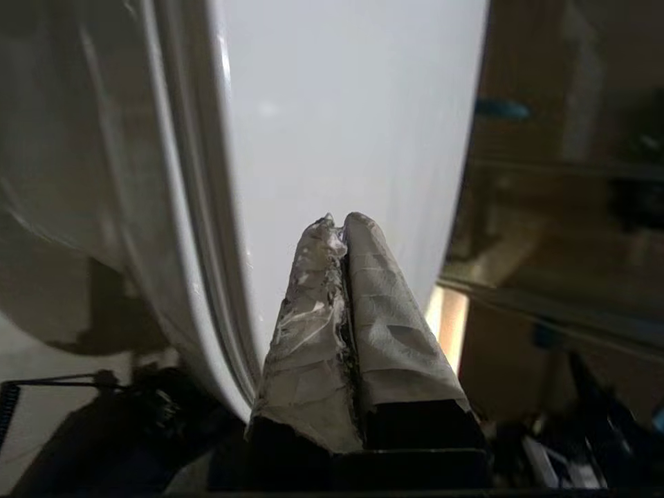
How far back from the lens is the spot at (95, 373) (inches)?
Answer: About 26.9 inches
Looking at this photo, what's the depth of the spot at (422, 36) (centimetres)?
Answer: About 40.2 centimetres
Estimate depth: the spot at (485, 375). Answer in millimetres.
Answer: About 1438 millimetres
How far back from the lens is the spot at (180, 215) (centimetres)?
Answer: About 25.4 centimetres
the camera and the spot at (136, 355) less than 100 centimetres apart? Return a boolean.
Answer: True
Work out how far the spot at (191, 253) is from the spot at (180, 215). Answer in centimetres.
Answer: About 2.5 centimetres
